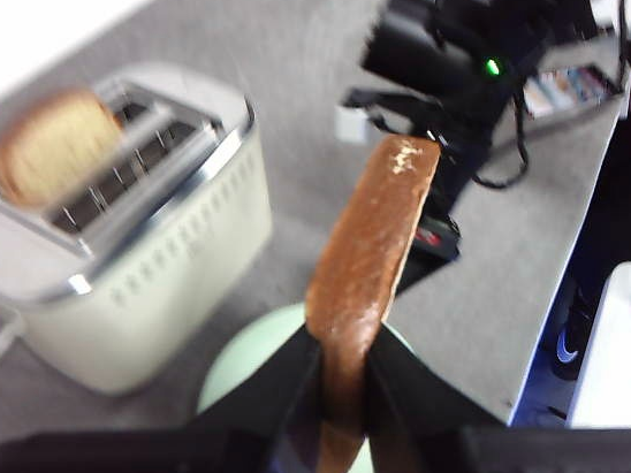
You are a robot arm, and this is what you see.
Query: How much is the distance from point (623, 426) to point (432, 451), in cm?
Result: 48.3 centimeters
Query: Which is farther out, point (293, 253) or point (350, 295)?
Result: point (293, 253)
Query: Tell me the distance from the viewpoint to point (623, 426). Measure in cm.
Result: 45.3 centimeters
Query: Which sits further from the lens, point (320, 195) or point (135, 224)?
Result: point (320, 195)
Query: Could you estimate how far point (432, 451) is from the camera, in cm?
Result: 6.8 centimeters
Query: What's the range from the camera to point (53, 79), in cm?
Result: 79.2 centimeters
